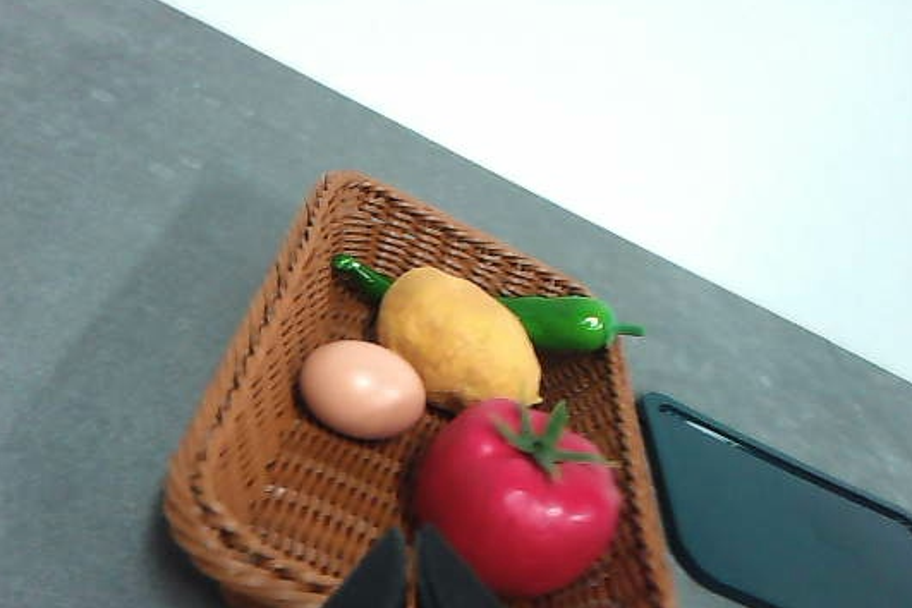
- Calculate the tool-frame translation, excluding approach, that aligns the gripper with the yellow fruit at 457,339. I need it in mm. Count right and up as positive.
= +21, -49
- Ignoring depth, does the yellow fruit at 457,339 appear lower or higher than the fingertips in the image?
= higher
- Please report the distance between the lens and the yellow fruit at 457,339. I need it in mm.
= 372
